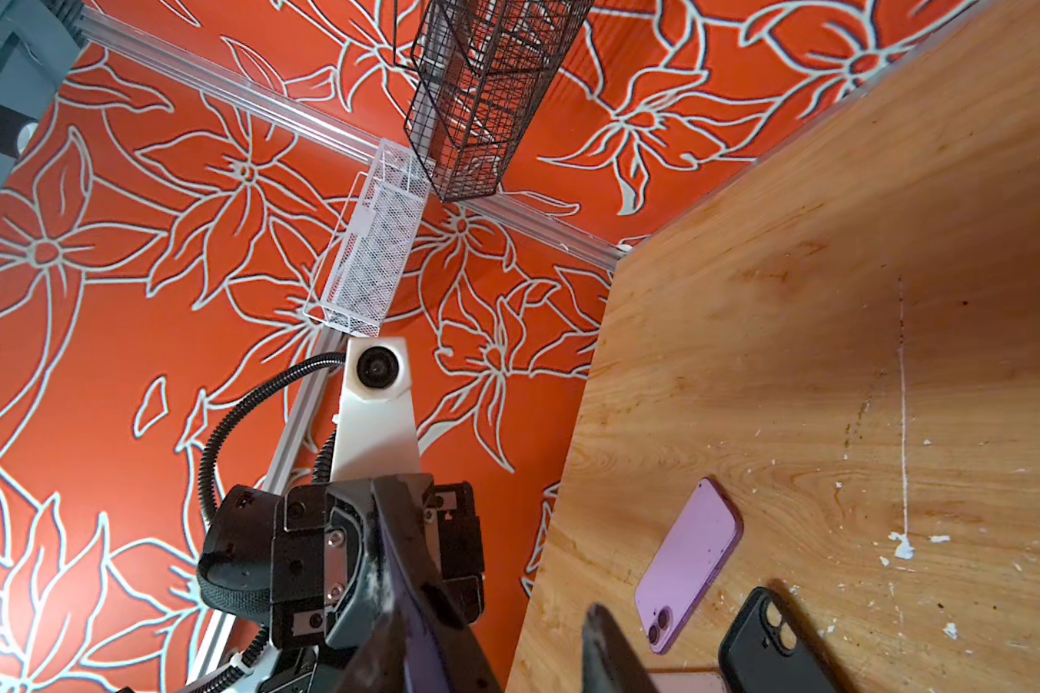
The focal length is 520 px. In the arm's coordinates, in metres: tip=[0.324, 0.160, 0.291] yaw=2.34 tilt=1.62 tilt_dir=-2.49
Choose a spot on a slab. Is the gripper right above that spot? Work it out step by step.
Slab: at (414, 587)
Spot straight below the gripper: right of the image
Error right in the image ≈ -0.026 m
Error up in the image ≈ 0.032 m
Image right, in the arm's axes = (cos(yaw), sin(yaw)) = (cos(2.34), sin(2.34)) = (-0.696, 0.718)
Image up, in the arm's axes = (-sin(yaw), cos(yaw)) = (-0.718, -0.696)
Move = error right × image right + error up × image up = -0.026 × (-0.696, 0.718) + 0.032 × (-0.718, -0.696) = (-0.005, -0.041) m
New position = tip + move = (0.324, 0.160) + (-0.005, -0.041) = (0.319, 0.119) m
Distance to move = √((-0.005)² + (-0.041)²) = 0.041 m
Lined up (within 0.02 m)? 0.041 ≥ 0.02, so no
